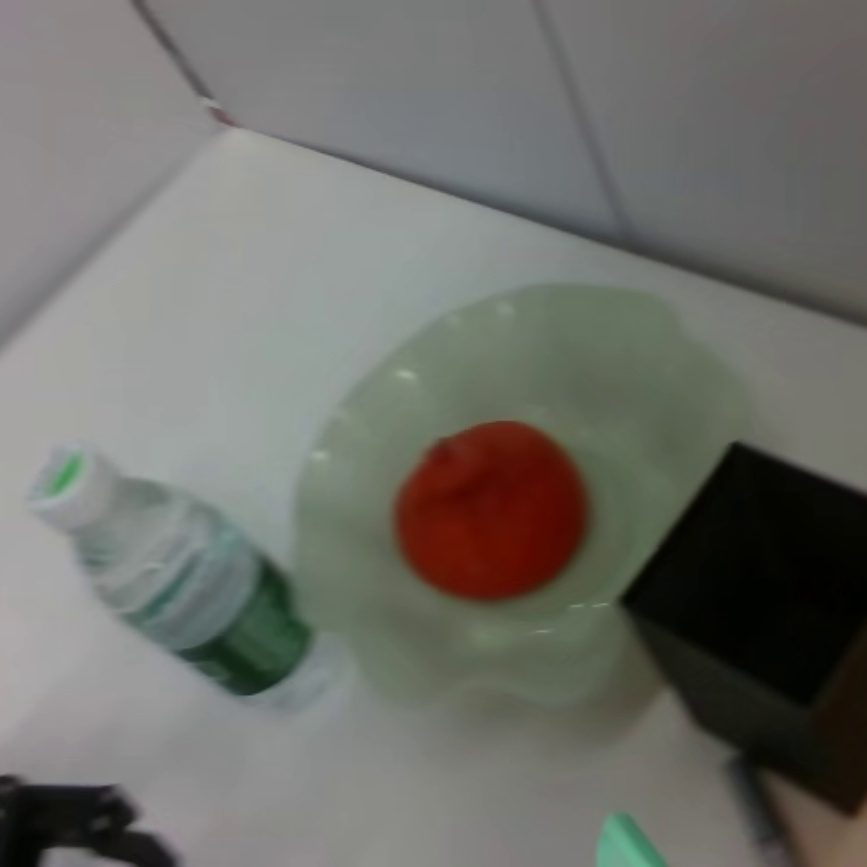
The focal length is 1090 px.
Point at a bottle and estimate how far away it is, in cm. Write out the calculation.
Location: (177, 578)
Endpoints: (134, 630), (215, 510)
Size in pixels = sqrt((215 - 134)^2 + (630 - 510)^2) = 145 px
Physical size: about 6.0 cm
Depth = focal length * physical size / size in pixels = 1090 * 6.0 / 145 = 45.1 cm
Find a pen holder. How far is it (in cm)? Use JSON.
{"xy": [801, 616], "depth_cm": 44.5}
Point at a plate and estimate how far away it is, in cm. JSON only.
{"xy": [656, 387], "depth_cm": 50.5}
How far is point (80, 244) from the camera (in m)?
0.84
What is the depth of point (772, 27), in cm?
41.7
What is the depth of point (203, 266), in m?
0.78
